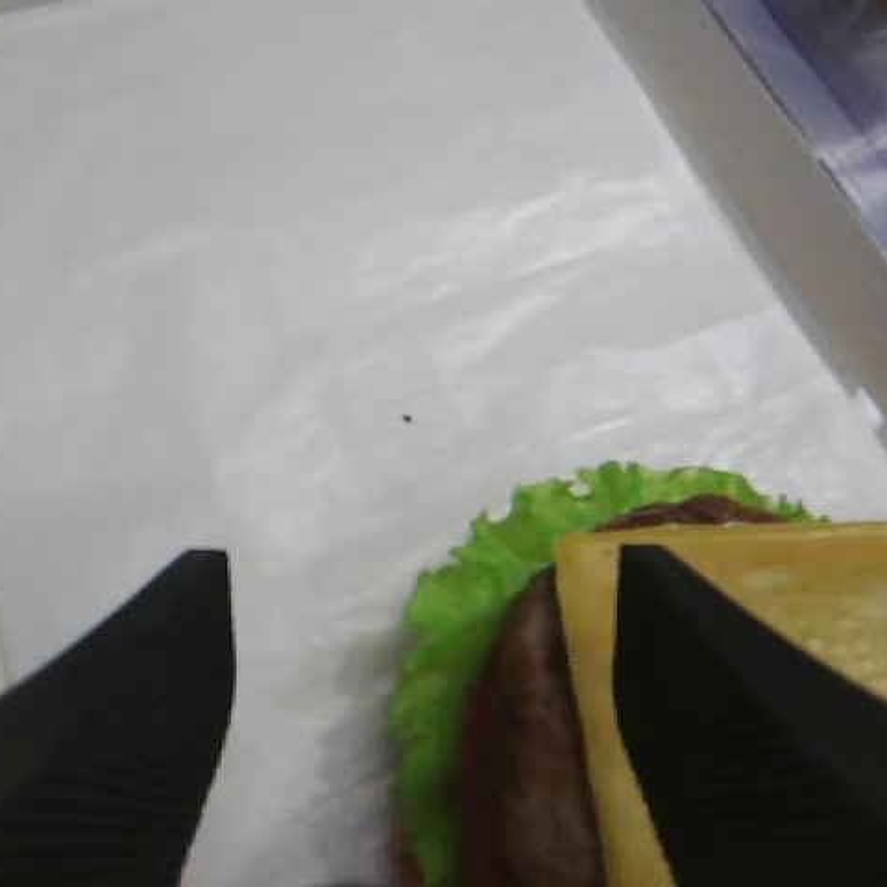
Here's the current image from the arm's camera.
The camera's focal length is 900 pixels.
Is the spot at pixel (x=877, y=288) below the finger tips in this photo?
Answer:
No.
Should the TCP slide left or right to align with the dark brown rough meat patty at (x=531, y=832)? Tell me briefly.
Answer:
The dark brown rough meat patty at (x=531, y=832) lies to the gripper's right.
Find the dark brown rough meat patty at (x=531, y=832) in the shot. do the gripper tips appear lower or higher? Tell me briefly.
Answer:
In the shot, the gripper tips appear higher than the dark brown rough meat patty at (x=531, y=832).
